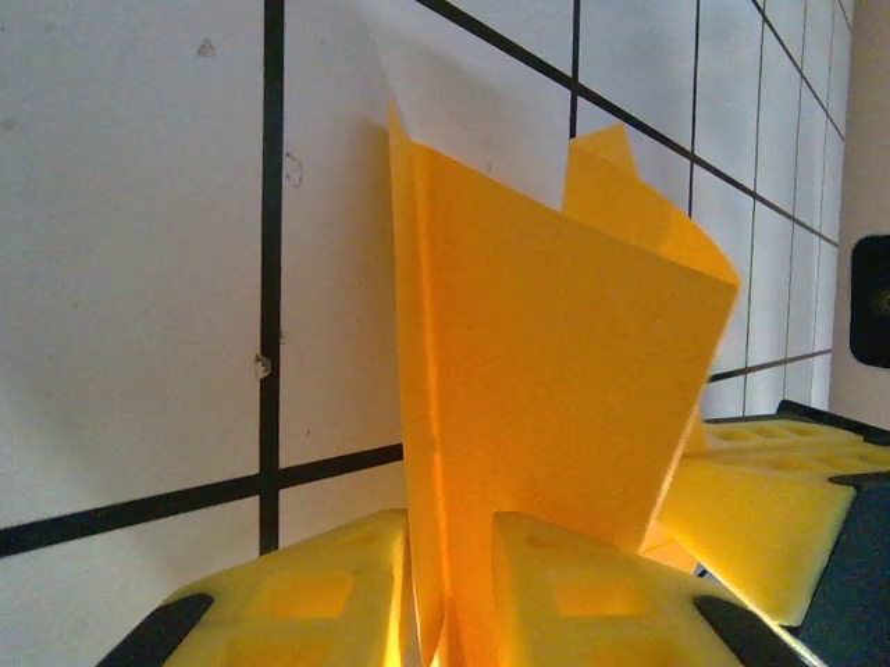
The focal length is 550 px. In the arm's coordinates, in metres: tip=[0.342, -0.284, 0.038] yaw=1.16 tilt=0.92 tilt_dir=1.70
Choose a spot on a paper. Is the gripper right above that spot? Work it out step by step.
Paper: at (556, 389)
Where the gripper would land: (348, 500)
Error right in the image ≈ 0.007 m
Error up in the image ≈ 0.026 m
Image right, in the arm's axes = (cos(yaw), sin(yaw)) = (cos(1.16), sin(1.16)) = (0.399, 0.917)
Image up, in the arm's axes = (-sin(yaw), cos(yaw)) = (-0.917, 0.399)
Move = error right × image right + error up × image up = 0.007 × (0.399, 0.917) + 0.026 × (-0.917, 0.399) = (-0.021, 0.017) m
Goal = tip + move = (0.342, -0.284) + (-0.021, 0.017) = (0.321, -0.267) m
Distance to move = √((-0.021)² + 0.017²) = 0.027 m
Lined up (within 0.02 m)? 0.027 ≥ 0.02, so no
